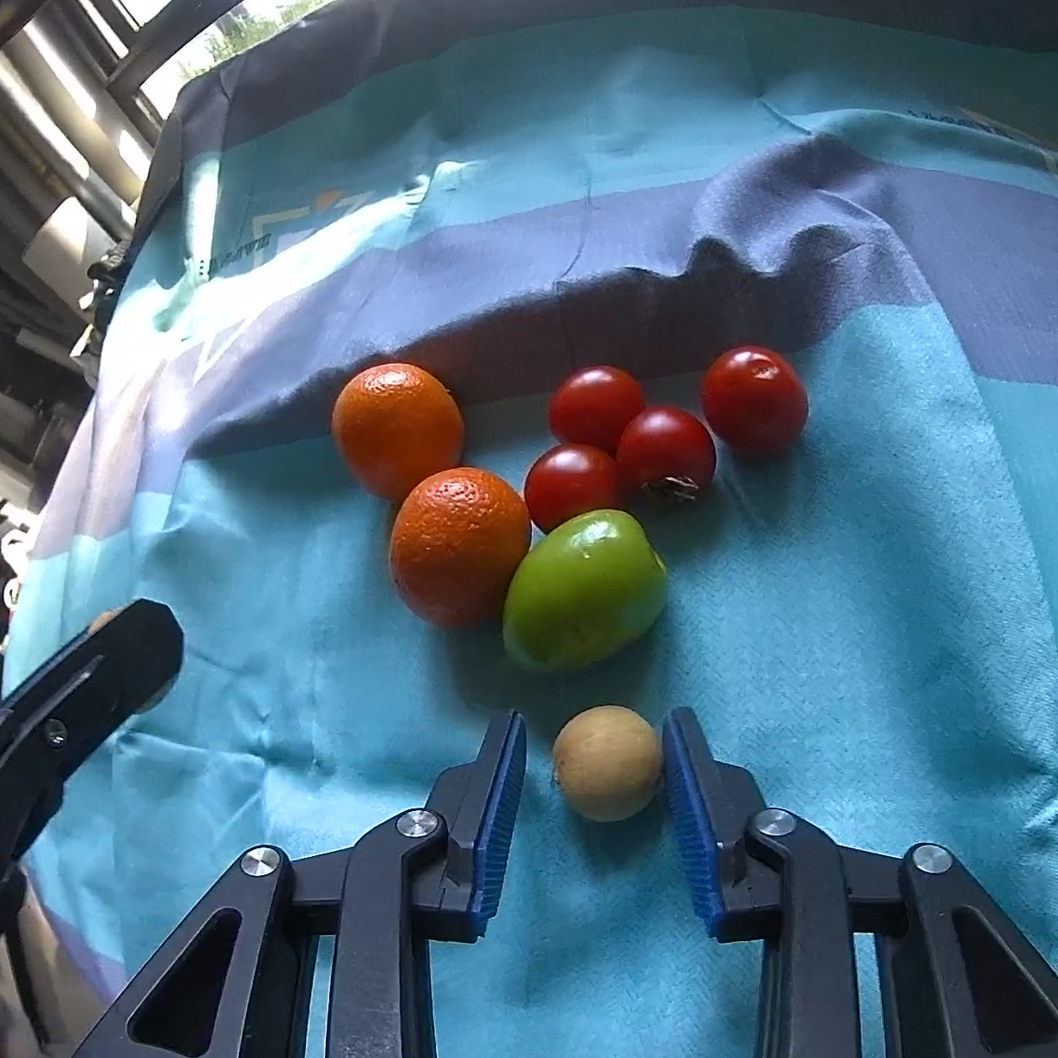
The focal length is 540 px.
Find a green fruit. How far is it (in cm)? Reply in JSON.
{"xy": [589, 587], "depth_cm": 11.8}
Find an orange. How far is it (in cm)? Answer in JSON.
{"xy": [459, 536], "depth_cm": 12.5}
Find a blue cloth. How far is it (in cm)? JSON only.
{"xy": [647, 192], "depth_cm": 21.5}
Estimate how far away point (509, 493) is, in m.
0.133
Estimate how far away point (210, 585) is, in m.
0.177
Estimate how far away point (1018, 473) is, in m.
0.123
